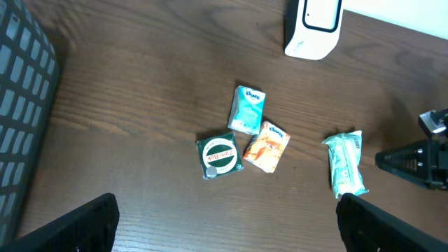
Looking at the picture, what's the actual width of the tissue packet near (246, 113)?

about 5.2 cm

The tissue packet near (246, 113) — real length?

about 7.6 cm

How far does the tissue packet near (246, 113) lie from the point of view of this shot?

about 37.5 cm

